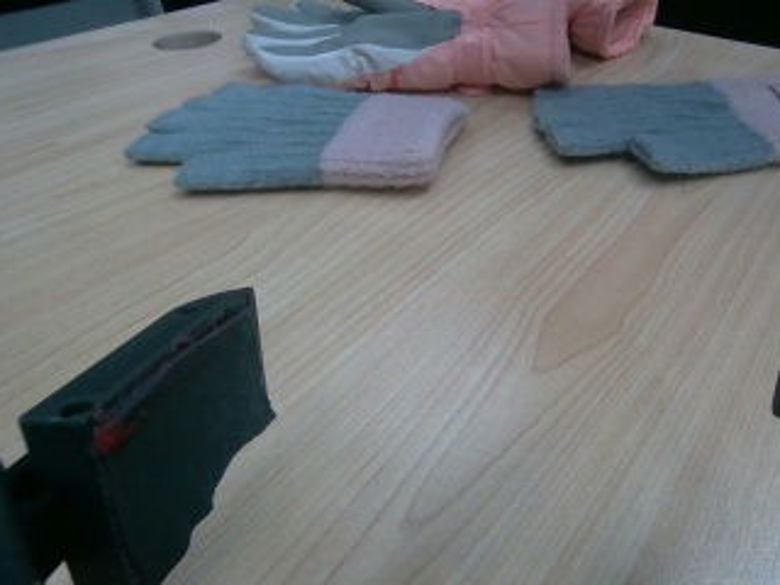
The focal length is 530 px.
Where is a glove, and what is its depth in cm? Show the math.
Pixel: (257, 137)
Edge pixels: (140, 136), (454, 136)
Size in the image = 454 - 140 = 314 px
True size ≈ 15.8 cm
Depth = focal length × true size / size in the image = 530 × 15.8 / 314 = 26.7 cm
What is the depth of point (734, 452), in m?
0.140
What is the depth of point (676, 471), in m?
0.136
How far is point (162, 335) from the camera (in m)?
0.073
